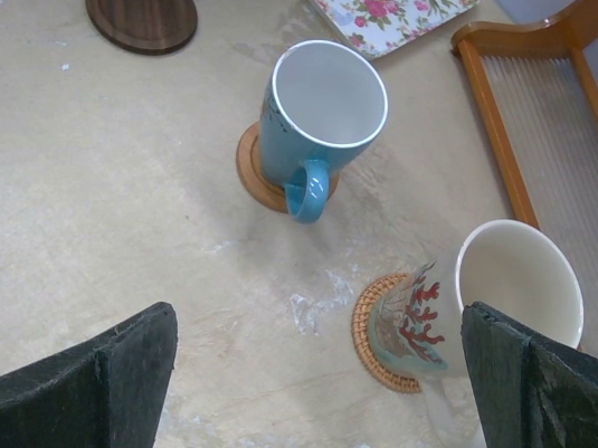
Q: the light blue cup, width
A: About 0.069 m
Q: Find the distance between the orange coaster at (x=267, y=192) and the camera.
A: About 0.397 m
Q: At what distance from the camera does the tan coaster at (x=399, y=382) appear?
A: About 0.390 m
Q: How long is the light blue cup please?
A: About 0.113 m
